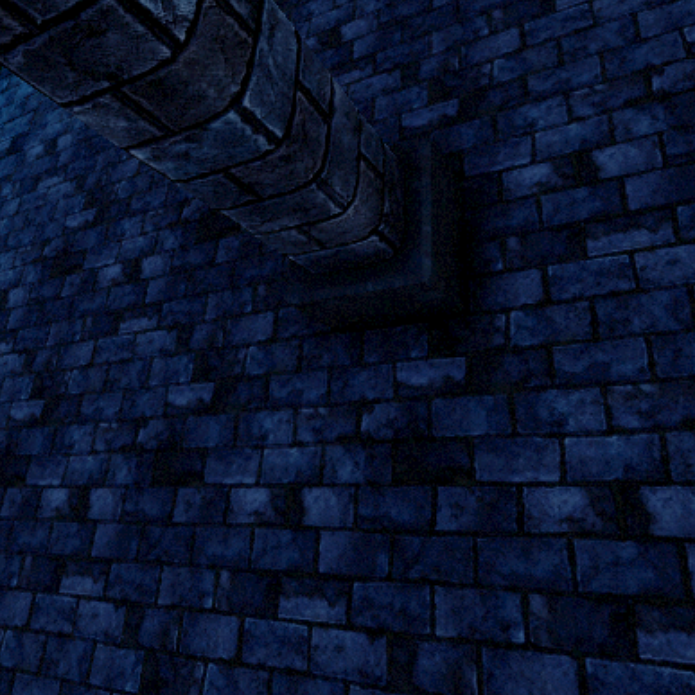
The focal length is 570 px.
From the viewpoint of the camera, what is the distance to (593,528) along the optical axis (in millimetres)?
2200

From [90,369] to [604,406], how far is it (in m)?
3.21

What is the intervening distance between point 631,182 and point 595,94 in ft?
1.80

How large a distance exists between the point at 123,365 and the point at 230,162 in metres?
2.44

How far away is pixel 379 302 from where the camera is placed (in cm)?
253

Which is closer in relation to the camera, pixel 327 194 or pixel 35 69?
pixel 35 69

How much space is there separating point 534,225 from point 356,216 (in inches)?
40.0

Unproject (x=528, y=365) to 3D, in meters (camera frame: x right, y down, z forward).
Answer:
(0.79, 0.07, 2.47)

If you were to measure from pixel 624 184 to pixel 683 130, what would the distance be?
0.35 meters

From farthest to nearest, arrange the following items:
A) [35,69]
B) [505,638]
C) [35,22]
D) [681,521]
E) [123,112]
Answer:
[505,638] → [681,521] → [123,112] → [35,69] → [35,22]

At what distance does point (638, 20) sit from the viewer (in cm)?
261

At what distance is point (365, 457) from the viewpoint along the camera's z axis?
2.77m

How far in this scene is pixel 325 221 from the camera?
207cm

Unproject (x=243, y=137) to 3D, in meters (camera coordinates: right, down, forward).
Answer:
(-0.30, -0.61, 1.62)

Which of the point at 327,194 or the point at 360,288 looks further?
the point at 360,288

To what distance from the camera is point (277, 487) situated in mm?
2974

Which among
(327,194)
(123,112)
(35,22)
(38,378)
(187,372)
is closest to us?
(35,22)

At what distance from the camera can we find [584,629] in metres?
2.14

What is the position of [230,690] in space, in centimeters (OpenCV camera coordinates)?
(-50, 148, 282)

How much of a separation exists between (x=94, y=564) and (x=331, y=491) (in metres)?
1.55

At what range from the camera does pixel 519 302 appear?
2.56m

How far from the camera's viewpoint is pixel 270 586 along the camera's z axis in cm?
285

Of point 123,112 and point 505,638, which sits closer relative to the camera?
point 123,112
